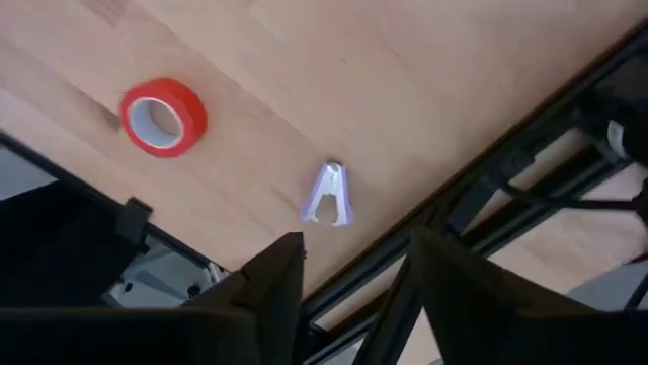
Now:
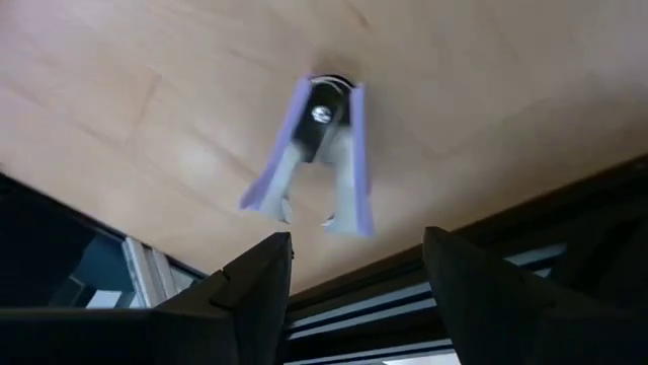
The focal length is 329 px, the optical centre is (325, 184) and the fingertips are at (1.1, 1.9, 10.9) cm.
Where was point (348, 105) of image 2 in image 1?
[340, 174]
